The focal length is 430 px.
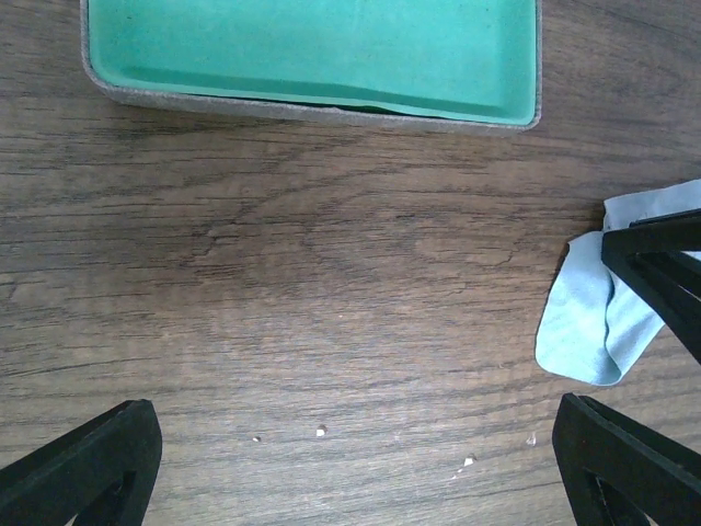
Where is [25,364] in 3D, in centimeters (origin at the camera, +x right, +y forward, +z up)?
(-10.4, 13.4, -3.1)

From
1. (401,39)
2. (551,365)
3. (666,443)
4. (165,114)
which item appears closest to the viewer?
(666,443)

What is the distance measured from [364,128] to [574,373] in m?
0.148

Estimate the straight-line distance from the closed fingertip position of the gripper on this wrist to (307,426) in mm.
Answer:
75

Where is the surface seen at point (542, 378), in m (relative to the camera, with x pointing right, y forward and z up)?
(0.086, 0.196, -0.051)

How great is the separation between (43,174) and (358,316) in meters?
0.116

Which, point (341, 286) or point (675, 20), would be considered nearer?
point (341, 286)

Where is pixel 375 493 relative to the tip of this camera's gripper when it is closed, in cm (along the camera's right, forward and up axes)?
(0.8, 7.7, -5.7)

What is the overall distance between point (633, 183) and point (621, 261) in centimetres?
5.3

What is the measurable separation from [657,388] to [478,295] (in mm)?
119

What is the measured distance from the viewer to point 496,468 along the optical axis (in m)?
0.189

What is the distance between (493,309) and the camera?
0.187 metres

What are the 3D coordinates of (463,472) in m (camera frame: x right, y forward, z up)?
(0.047, 0.184, -0.089)

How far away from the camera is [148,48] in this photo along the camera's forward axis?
0.467ft

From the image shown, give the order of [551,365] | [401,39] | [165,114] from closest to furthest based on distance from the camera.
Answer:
[165,114]
[401,39]
[551,365]

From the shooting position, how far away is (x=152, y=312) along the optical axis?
14.5cm

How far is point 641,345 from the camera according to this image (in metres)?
0.207

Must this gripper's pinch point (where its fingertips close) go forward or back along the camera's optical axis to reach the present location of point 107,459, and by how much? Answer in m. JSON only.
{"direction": "back", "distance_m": 0.019}

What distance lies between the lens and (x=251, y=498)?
15.7cm

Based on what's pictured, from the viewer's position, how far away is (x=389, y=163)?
17.0 cm

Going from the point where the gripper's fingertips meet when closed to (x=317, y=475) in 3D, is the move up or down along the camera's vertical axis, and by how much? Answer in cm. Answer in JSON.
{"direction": "down", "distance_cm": 4.5}

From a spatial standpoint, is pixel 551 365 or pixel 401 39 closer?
pixel 401 39

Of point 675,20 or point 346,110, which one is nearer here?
point 346,110

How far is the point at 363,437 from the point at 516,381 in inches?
2.92

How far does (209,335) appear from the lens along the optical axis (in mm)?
151

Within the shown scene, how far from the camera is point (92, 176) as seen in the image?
0.139 meters

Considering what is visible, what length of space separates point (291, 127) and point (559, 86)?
0.415 feet
